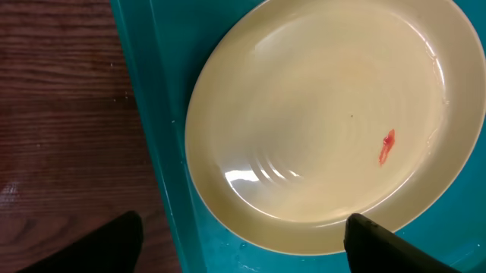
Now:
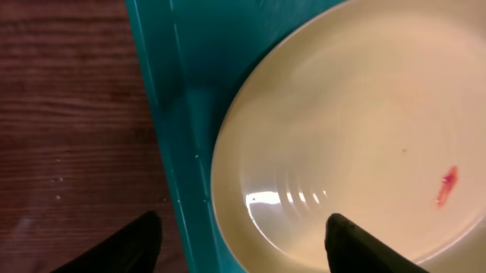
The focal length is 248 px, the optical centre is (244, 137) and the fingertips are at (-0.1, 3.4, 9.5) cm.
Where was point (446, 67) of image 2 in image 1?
[386, 43]
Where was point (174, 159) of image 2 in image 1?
[152, 123]
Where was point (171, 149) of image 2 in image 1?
[150, 114]
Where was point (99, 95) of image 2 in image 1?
[81, 64]
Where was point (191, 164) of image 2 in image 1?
[168, 128]
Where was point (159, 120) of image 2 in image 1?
[137, 87]
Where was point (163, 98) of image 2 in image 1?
[141, 66]
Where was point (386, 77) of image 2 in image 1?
[337, 52]
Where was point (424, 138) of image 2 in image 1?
[368, 106]
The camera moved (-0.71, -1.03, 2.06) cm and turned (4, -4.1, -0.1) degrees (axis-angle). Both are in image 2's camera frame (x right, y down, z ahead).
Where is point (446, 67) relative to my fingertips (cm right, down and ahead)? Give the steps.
Same point in image 1: (386, 43)
Lens distortion: small
Corrected for the turn = (386, 43) rotated by (-4, 4.1, 0.1) degrees = (407, 59)
Shift in x = 407 - 446 = -39 px
Pixels from centre = 407 - 244 = 163 px
Depth = (focal length * move right - pixels from centre * move ahead) / shift = (248 * (-0.71) - 163 * 2.06) / (-39) = (-176.08 - 335.78) / (-39) = -511.86 / (-39) = 13.1 cm
Right of the camera ~ 10.9 cm
Down from the camera ~ -3.8 cm
From the fingertips = (right, down, depth) - fingertips = (10.9, -3.8, 13.1) - (-0.1, 3.4, 9.5) = (11.0, -7.2, 3.6) cm
Between the fingers? no
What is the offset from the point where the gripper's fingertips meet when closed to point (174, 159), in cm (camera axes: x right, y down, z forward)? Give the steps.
Same point in image 1: (152, 123)
Lens distortion: small
Corrected for the turn = (152, 123) rotated by (-4, 4.1, 0.1) degrees = (172, 140)
Shift in y = 140 - 159 = -19 px
Pixels from centre = 140 - 137 = 3 px
Depth = (focal length * move down - pixels from centre * move ahead) / shift = (248 * (-1.03) - 3 * 2.06) / (-19) = (-255.44 - 6.18) / (-19) = -261.62 / (-19) = 13.8 cm
Right of the camera = (x - centre x) * depth / focal length = (174 - 244) * 13.8 / 248 = -3.9 cm
Down from the camera = (y - centre y) * depth / focal length = (159 - 137) * 13.8 / 248 = 1.2 cm
From the fingertips = (right, down, depth) - fingertips = (-3.9, 1.2, 13.8) - (-0.1, 3.4, 9.5) = (-3.8, -2.2, 4.3) cm
Between the fingers? no
